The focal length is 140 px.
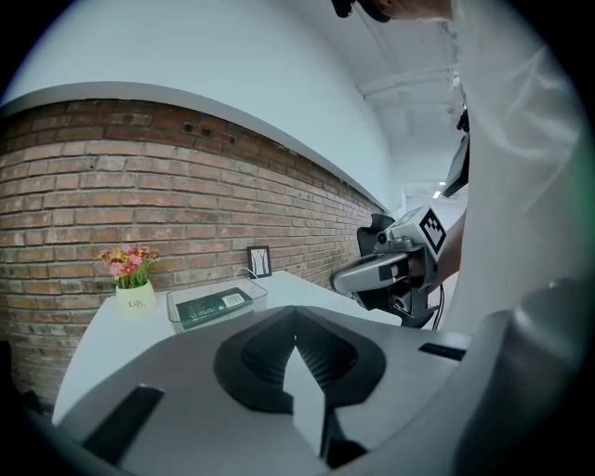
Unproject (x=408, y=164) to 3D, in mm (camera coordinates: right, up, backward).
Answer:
(2261, 1506, -2163)

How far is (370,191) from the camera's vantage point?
4.711ft

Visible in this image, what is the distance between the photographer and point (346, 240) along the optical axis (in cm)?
136.6

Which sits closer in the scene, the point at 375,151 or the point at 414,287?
the point at 414,287

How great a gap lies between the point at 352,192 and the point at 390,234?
4.438 feet

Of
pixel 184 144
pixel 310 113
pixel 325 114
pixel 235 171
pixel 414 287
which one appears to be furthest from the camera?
pixel 325 114

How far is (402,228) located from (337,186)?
1077mm

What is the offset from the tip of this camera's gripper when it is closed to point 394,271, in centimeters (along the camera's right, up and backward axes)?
(11.6, 1.2, -4.2)

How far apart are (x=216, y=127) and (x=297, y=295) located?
2.488 feet

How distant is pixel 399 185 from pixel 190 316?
3361 mm

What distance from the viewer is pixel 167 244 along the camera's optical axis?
397 millimetres

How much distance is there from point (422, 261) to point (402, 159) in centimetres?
335.3

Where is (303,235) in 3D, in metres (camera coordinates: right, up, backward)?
(0.050, 0.021, -0.896)

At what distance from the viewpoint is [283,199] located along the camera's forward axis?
2.461 ft

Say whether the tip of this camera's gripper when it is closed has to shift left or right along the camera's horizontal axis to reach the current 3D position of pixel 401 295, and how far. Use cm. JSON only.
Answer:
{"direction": "right", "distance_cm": 14.3}

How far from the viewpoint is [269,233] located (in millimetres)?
708

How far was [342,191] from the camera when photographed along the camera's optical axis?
1222 mm

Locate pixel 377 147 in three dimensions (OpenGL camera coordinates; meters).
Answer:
(1.199, 1.343, -1.661)

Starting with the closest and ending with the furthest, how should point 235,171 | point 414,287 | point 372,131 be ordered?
point 414,287 < point 235,171 < point 372,131

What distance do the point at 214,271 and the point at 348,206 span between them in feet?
4.144

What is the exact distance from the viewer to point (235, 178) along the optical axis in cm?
55.2

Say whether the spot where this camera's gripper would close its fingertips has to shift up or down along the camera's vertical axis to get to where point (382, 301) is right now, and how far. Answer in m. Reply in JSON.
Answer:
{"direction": "down", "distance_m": 0.043}

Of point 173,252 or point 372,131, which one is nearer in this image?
point 173,252

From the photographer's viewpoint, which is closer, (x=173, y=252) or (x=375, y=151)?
(x=173, y=252)

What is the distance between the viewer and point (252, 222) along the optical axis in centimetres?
63.6

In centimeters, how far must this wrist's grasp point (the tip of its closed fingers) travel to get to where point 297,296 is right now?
41.4

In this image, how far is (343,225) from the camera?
1288 millimetres
